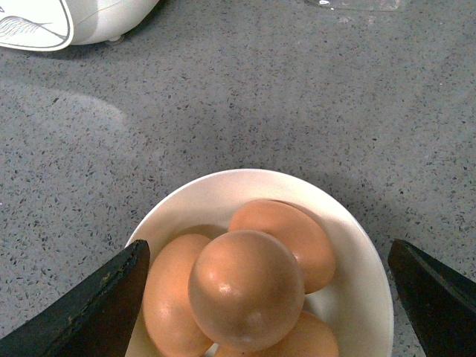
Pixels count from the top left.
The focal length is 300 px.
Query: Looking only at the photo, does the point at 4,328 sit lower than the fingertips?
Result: yes
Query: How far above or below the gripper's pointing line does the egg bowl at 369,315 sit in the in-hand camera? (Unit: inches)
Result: 1.5 down
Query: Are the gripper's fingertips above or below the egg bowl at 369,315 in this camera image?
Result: above
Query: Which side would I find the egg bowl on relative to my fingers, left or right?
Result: right
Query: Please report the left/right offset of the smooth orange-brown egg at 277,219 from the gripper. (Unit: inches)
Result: 0.4 right
